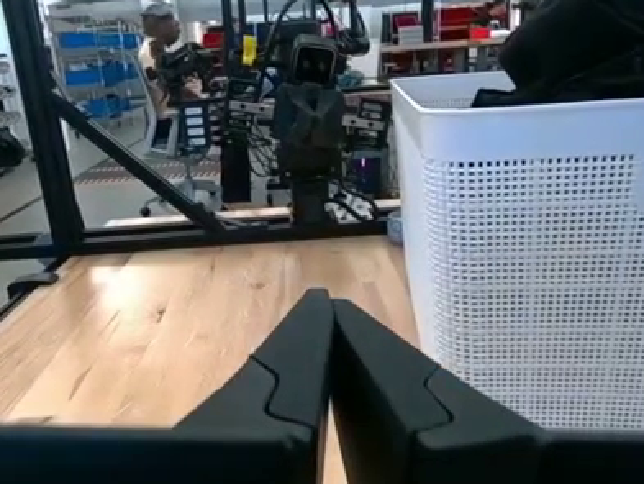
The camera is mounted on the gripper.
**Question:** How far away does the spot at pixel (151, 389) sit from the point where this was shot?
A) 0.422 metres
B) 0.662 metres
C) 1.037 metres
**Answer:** A

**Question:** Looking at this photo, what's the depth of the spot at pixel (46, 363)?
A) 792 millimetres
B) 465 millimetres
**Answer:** B

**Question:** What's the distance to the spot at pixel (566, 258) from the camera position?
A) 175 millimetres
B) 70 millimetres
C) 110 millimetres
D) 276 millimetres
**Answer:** D

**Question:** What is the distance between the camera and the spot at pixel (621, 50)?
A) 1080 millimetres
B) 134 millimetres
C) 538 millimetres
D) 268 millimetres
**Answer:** D

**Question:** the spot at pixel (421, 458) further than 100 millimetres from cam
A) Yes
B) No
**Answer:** B

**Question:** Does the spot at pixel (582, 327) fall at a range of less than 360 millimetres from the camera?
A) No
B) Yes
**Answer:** B

